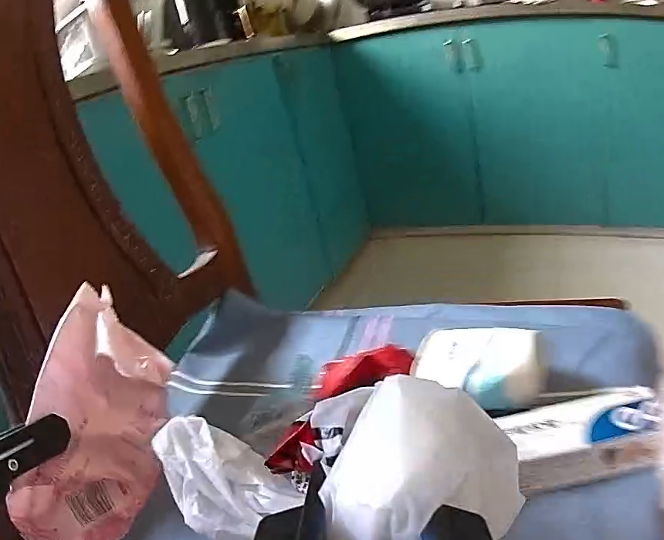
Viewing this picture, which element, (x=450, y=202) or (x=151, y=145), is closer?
(x=151, y=145)

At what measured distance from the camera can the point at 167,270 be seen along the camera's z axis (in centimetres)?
43.2

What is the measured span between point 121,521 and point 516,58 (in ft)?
4.92

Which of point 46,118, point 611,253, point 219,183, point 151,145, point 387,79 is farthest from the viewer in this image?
point 387,79

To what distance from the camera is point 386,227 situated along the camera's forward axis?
1740mm

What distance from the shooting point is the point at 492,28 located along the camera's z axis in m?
1.27

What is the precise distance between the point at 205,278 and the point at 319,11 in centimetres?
151.6

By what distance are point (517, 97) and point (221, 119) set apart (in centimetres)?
89.6

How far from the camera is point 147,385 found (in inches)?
7.86

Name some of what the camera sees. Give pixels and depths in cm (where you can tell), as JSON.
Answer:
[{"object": "red wrapper", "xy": [374, 368]}, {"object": "crumpled white plastic bag", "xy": [413, 472], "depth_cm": 9.3}]

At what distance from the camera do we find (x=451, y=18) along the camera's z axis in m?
1.30

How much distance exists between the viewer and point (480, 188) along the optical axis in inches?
60.44

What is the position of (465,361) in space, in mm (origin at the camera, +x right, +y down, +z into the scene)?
(93, 62, 316)

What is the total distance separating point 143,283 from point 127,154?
0.47m

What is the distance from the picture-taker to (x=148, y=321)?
0.40 metres

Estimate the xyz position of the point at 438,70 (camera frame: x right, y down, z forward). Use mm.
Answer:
(322, -649, 1406)

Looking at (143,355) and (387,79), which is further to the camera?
(387,79)

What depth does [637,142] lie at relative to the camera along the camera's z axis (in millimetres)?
1236
